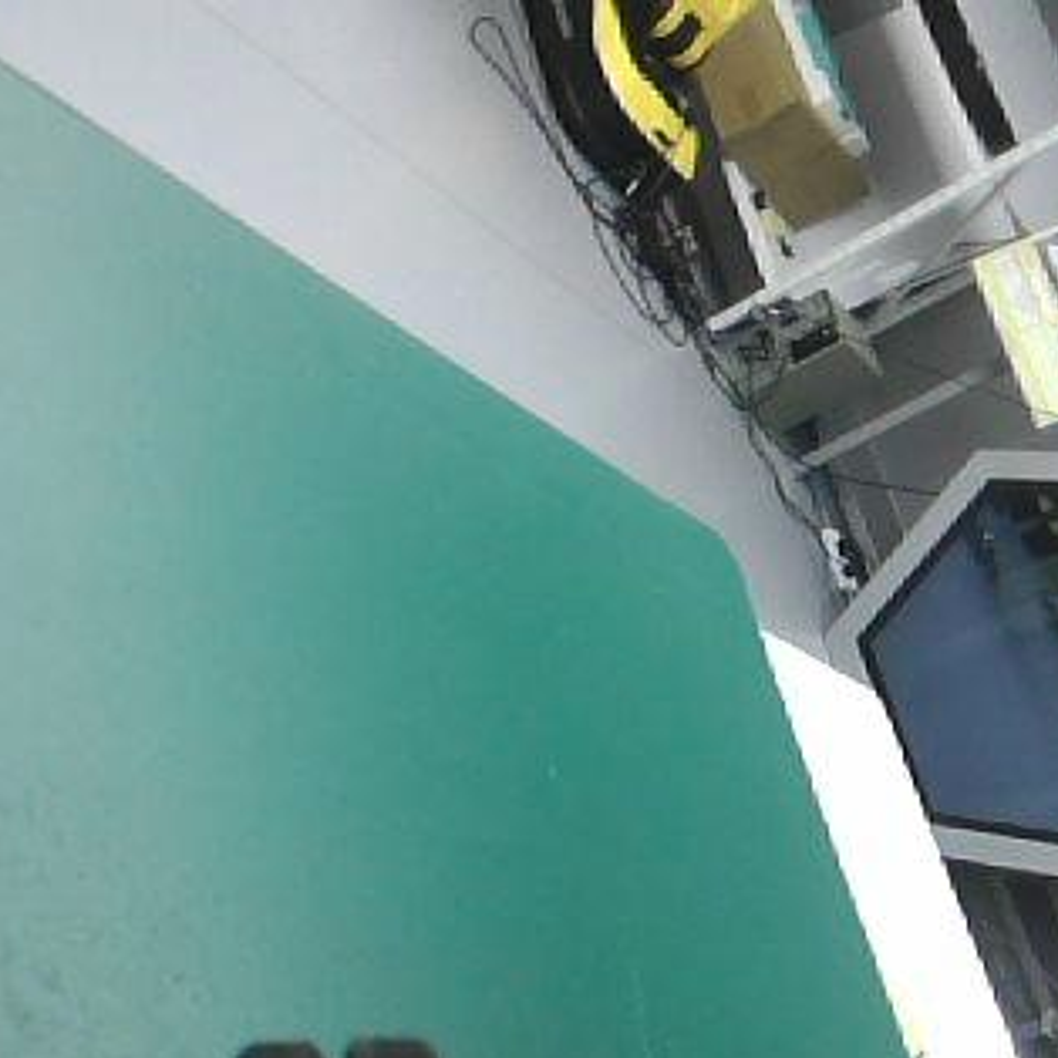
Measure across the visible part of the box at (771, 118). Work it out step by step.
Real size ≈ 33.9 cm
Edges: (718, 142), (838, 89)
Apparent size = √((838 − 718)² + (142 − 89)²) = 131 px
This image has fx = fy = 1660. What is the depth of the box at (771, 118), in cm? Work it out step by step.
Depth = focal length × real size ÷ apparent size = 1660 × 33.9 ÷ 131 = 429.6 cm
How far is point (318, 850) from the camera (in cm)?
52.7
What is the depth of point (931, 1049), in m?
1.65
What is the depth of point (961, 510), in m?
4.31
